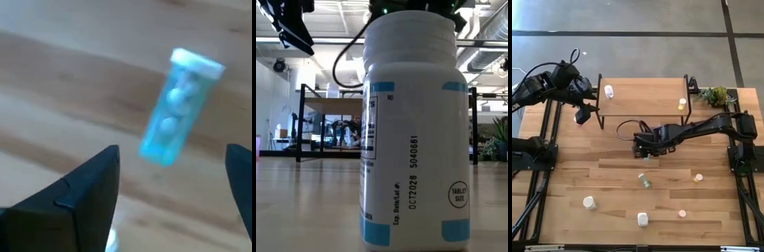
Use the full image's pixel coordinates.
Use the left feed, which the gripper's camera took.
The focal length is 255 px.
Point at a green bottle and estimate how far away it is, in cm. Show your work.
Position in the image: (177, 115)
Opposite edges: (159, 164), (200, 55)
Span in pixels = sqrt((200 - 159)^2 + (164 - 55)^2) = 116 px
Real span: about 7.2 cm
Depth = focal length * real span / span in pixels = 255 * 7.2 / 116 = 15.8 cm
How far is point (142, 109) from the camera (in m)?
0.16
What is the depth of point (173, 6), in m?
0.14
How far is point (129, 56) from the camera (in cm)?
15.3
